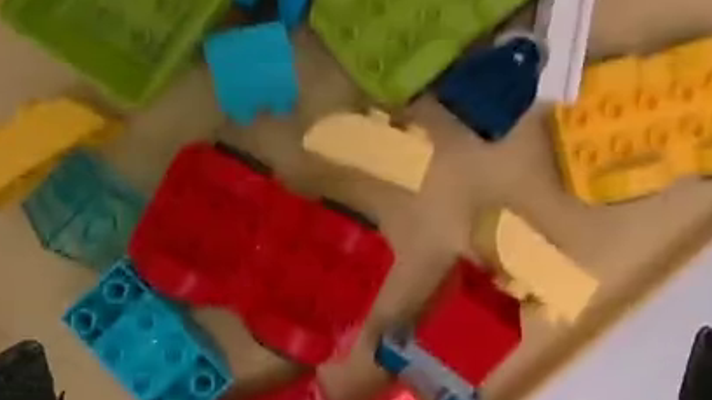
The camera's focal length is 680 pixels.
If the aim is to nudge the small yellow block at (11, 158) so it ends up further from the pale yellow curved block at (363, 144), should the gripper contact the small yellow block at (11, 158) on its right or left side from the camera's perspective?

right

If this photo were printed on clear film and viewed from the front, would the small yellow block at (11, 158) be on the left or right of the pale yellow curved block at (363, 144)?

left

